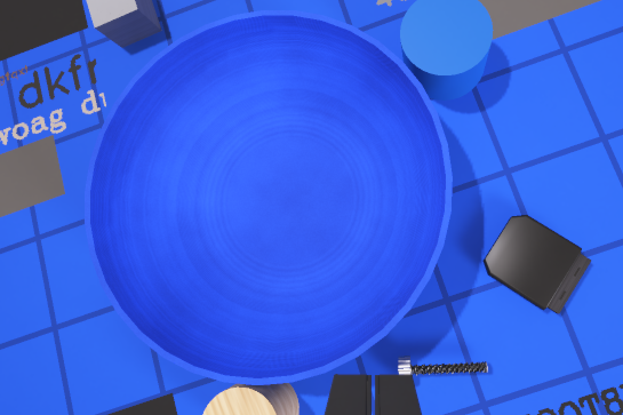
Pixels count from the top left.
(1) What's the planar correction from the current tool axis to point (x=308, y=167)? Give it in centimeters. Use signs: + is right and up.
Solution: [-4, 0]
(2) Would the gripper have to move left or right to meet the plug at (x=536, y=263)?
Solution: right
(3) Looking through the gripper camera, what's the vertical distance between the gripper's aim line and the cylinder at (x=446, y=42)? Give it in centimeters. Positive means up.
Solution: 7
(4) The cylinder at (x=446, y=42) on the left side of the tool? Answer yes or no.
Solution: No
